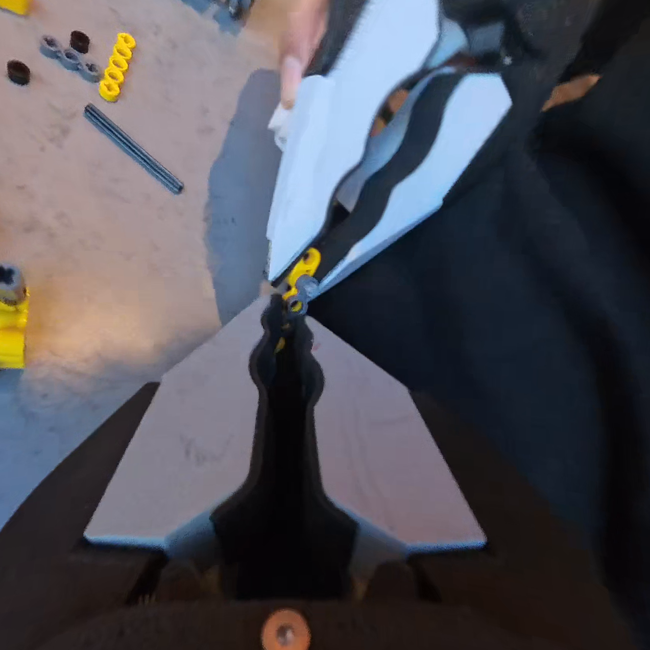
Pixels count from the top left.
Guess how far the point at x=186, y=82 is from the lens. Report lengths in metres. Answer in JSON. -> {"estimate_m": 0.205}
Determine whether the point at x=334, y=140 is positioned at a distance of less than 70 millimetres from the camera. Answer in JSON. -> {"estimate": false}
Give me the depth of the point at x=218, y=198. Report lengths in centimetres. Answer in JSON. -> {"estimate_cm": 19.2}
